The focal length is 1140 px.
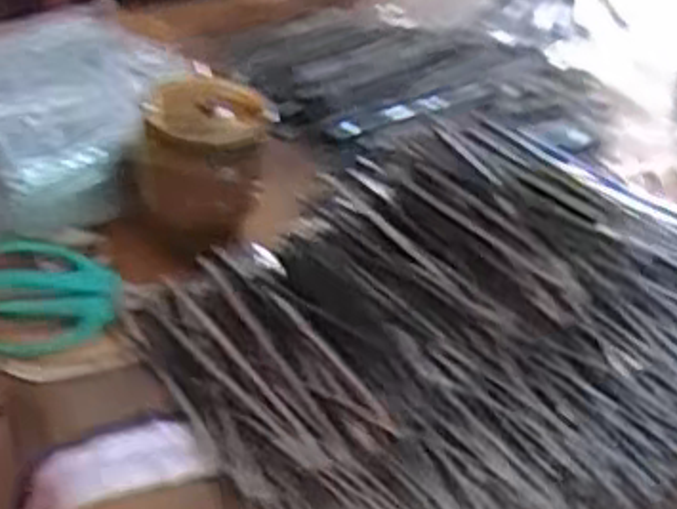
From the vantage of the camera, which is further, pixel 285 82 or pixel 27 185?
pixel 285 82

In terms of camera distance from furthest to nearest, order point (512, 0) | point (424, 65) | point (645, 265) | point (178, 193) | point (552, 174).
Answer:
1. point (512, 0)
2. point (424, 65)
3. point (178, 193)
4. point (552, 174)
5. point (645, 265)

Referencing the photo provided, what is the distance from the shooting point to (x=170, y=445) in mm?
624

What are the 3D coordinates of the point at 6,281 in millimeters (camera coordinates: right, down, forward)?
(-209, 16, 704)

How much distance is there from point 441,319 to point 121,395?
193 mm

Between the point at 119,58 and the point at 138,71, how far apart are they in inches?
0.83

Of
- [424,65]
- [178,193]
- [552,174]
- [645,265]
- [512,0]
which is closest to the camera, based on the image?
[645,265]

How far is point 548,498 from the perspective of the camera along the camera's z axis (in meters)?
0.60

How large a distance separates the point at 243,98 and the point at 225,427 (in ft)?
0.74

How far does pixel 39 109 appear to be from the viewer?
743 mm

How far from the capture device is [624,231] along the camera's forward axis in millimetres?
604

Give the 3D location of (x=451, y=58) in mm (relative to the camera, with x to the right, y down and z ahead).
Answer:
(92, -162, 972)

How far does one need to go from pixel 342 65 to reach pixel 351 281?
1.117 ft

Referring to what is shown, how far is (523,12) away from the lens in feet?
3.90

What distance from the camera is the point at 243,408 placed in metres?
0.64

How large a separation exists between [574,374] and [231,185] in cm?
24.7

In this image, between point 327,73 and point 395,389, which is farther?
point 327,73

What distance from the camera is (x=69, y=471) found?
24.11 inches

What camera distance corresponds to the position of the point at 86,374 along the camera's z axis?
66.6 cm

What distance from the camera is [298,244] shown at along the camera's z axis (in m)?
0.71

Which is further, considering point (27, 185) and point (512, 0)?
point (512, 0)

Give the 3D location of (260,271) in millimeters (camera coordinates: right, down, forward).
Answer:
(-49, 11, 708)

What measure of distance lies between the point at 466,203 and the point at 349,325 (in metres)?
0.10
